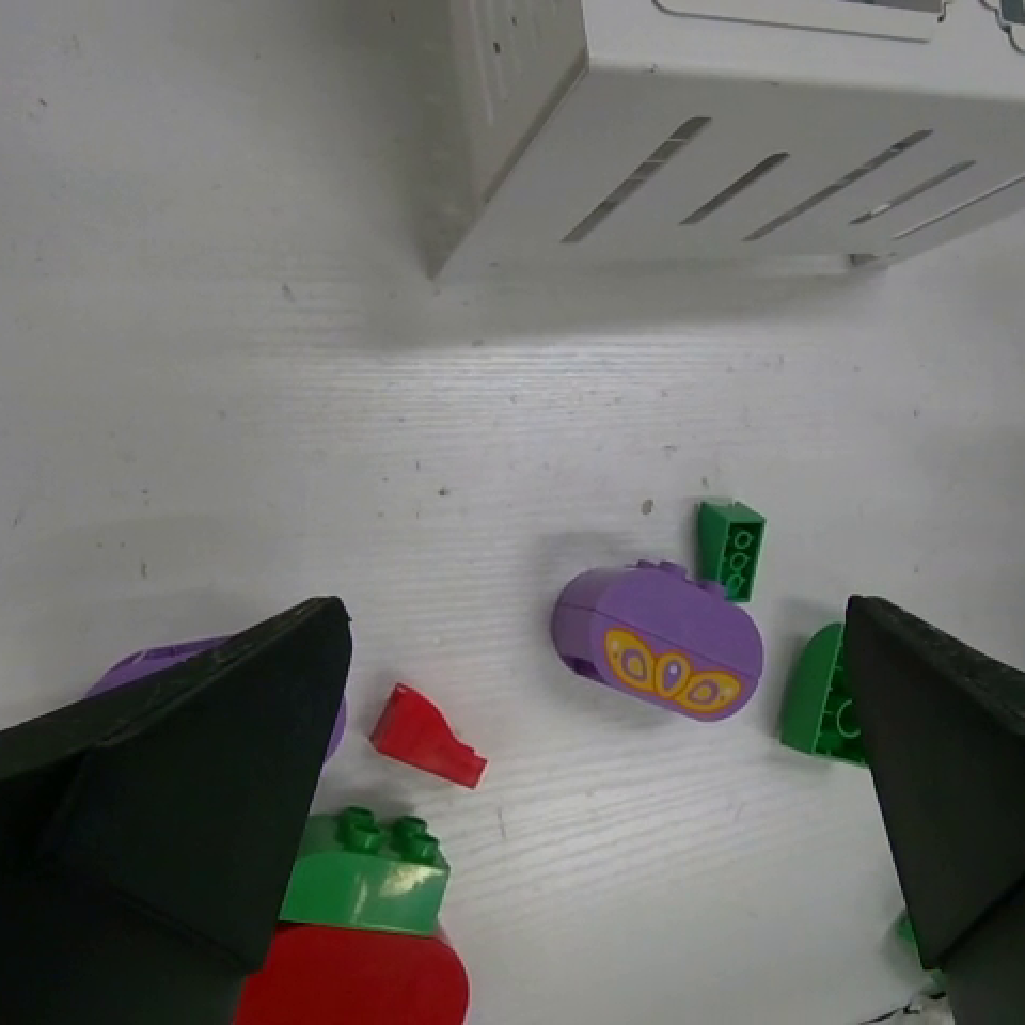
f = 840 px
length estimate for the purple rounded lego located at (648, 631) ... 0.069 m
the purple rounded lego located at (648, 631) aperture needed ... 0.041 m
3D dist the purple rounded lego located at (648, 631) to the small green lego located at (376, 876) ... 0.101 m
